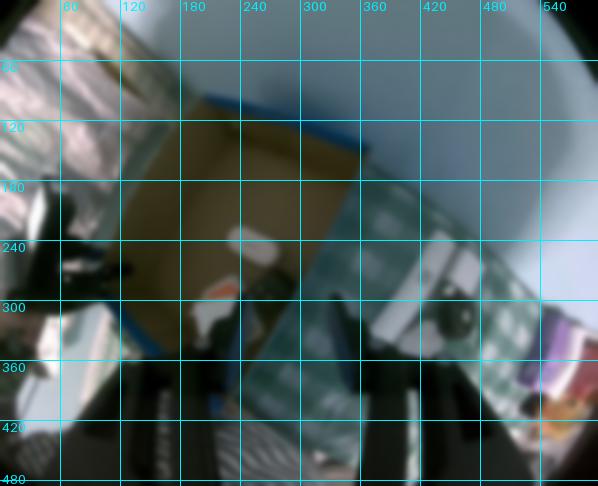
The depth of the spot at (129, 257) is 25 cm.
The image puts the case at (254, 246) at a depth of 28 cm.
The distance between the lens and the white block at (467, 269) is 24 cm.
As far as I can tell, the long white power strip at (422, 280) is 26 cm from the camera.
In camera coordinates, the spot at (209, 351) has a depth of 7 cm.
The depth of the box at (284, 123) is 22 cm.
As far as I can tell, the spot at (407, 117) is 18 cm from the camera.
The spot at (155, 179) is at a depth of 24 cm.
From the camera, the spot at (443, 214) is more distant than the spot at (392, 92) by 12 cm.
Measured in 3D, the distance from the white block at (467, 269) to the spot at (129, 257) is 46 cm.
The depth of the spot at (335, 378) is 27 cm.
